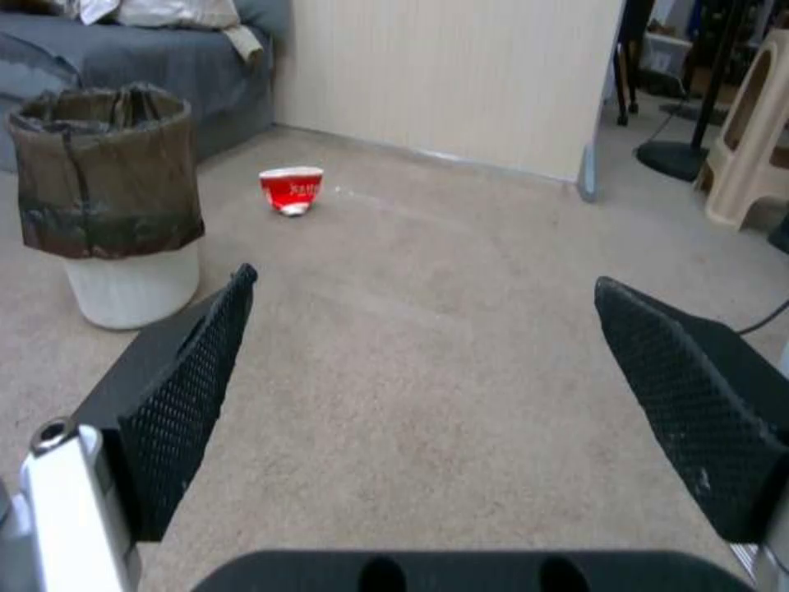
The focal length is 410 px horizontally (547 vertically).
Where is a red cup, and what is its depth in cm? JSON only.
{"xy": [292, 187], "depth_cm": 101.2}
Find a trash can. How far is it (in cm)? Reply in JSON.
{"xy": [105, 163], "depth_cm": 54.8}
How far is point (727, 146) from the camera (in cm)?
126.2
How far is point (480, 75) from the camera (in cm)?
135.8
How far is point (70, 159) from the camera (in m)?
0.53
